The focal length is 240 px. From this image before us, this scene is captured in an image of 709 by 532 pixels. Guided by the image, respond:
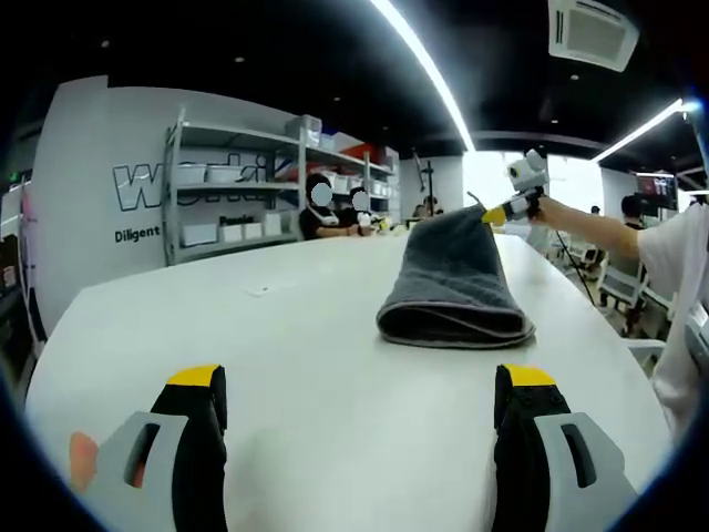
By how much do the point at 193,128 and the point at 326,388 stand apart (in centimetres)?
228.1

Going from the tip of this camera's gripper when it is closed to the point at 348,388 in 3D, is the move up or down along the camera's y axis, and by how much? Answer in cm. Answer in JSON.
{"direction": "down", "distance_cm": 4.9}

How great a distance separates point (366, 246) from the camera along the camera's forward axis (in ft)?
3.282

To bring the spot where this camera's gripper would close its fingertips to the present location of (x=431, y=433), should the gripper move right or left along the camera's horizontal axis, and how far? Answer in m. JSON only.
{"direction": "right", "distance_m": 0.050}

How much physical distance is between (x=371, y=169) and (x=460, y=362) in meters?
4.340

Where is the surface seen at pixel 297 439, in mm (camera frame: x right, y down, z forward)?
(-40, 112, 118)

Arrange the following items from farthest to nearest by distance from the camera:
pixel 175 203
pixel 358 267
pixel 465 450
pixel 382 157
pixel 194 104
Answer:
pixel 382 157, pixel 194 104, pixel 175 203, pixel 358 267, pixel 465 450

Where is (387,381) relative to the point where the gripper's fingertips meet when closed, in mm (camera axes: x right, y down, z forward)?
(26, 46, 55)

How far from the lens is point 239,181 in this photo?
239.2 centimetres

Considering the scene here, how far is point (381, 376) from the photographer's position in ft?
0.615

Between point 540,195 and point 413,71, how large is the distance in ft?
9.668

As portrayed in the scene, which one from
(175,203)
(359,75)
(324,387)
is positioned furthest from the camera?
(359,75)

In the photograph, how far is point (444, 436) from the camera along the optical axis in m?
0.115

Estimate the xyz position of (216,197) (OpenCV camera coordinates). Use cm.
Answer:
(-161.3, -76.9, 222.7)

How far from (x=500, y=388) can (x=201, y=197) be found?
278.9cm

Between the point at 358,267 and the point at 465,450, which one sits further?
the point at 358,267

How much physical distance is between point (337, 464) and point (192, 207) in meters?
2.703

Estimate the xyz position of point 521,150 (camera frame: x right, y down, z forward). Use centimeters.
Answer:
(387.5, -276.6, 412.3)

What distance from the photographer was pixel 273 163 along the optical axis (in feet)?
9.191

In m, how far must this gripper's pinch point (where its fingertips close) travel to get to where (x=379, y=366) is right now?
0.090

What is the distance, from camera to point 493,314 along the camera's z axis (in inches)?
8.14

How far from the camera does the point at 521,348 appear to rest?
0.650 ft

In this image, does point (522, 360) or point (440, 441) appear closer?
point (440, 441)

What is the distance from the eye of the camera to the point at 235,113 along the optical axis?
218.5 cm

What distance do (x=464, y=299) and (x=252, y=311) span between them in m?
0.291

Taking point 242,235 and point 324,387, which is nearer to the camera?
point 324,387

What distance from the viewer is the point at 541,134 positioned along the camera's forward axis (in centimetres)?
323.2
